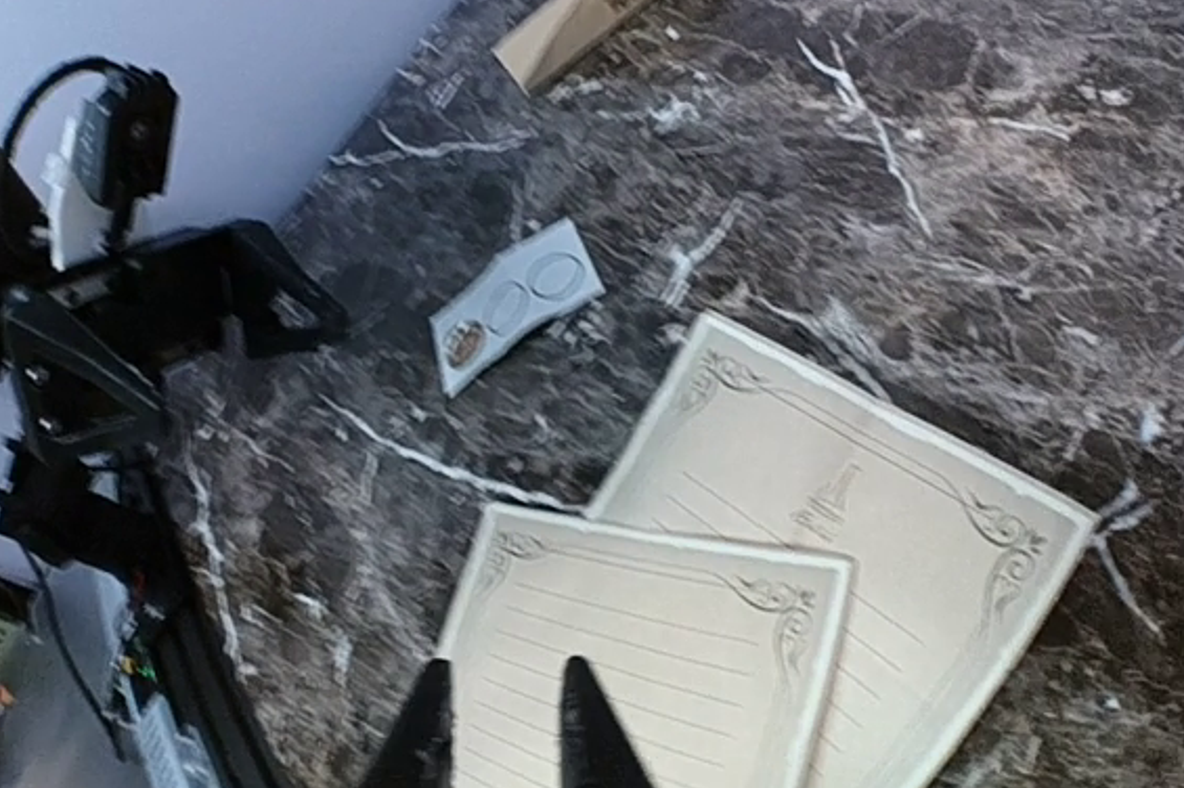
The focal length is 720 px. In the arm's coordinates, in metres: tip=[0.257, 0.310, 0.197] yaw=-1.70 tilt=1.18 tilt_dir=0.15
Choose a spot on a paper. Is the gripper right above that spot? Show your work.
Paper: pixel (707, 640)
Going straight down, the gripper lands at: (797, 727)
Error right in the picture ≈ -0.031 m
Error up in the picture ≈ 0.040 m
Picture right, in the arm's axes = (cos(yaw), sin(yaw)) = (cos(-1.70), sin(-1.70)) = (-0.129, -0.992)
Picture up, in the arm's axes = (-sin(yaw), cos(yaw)) = (0.992, -0.129)
Move = error right × picture right + error up × picture up = -0.031 × (-0.129, -0.992) + 0.040 × (0.992, -0.129) = (0.044, 0.026) m
Target = tip + move = (0.257, 0.310) + (0.044, 0.026) = (0.301, 0.336) m
Distance to move = √(0.044² + 0.026²) = 0.051 m
Lined up (within 0.02 m)? 0.051 ≥ 0.02, so no
